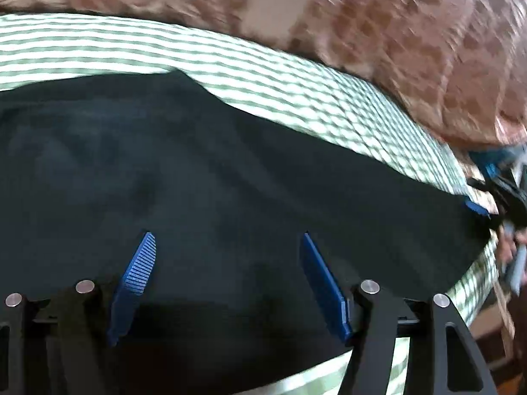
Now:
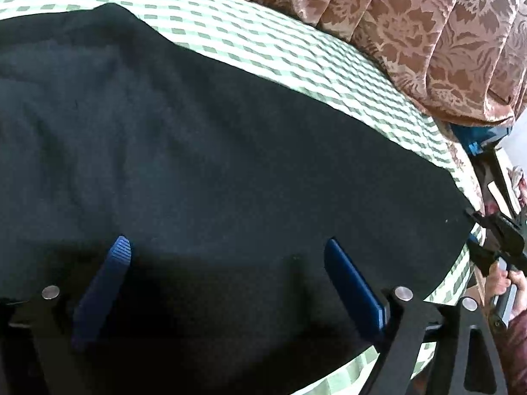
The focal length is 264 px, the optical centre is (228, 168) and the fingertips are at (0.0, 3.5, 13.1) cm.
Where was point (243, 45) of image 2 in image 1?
[277, 97]
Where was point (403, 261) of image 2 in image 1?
[413, 275]
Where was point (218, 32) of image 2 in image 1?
[257, 86]
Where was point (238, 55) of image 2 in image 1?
[273, 107]
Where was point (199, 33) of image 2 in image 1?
[241, 88]
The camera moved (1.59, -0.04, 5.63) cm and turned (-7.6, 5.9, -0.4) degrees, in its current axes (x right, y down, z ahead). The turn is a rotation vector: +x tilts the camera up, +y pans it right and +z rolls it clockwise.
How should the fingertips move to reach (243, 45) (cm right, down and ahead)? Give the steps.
In image 1: (277, 97)
Lens distortion: too large to triangulate
Depth ~ 29.1 cm
Right of the camera ~ 1.7 cm
Down from the camera ~ -14.7 cm
Offset = (right, down, depth) - fingertips = (1.7, -14.7, 29.1) - (0.0, 3.5, 13.1) = (1.7, -18.2, 16.0) cm
Between the fingers? no
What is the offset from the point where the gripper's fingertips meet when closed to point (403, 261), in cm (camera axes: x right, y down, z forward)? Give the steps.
In image 1: (413, 275)
Lens distortion: too large to triangulate
Depth ~ 18.6 cm
Right of the camera ~ 15.5 cm
Down from the camera ~ 8.2 cm
Offset = (right, down, depth) - fingertips = (15.5, 8.2, 18.6) - (0.0, 3.5, 13.1) = (15.5, 4.7, 5.5) cm
Between the fingers? no
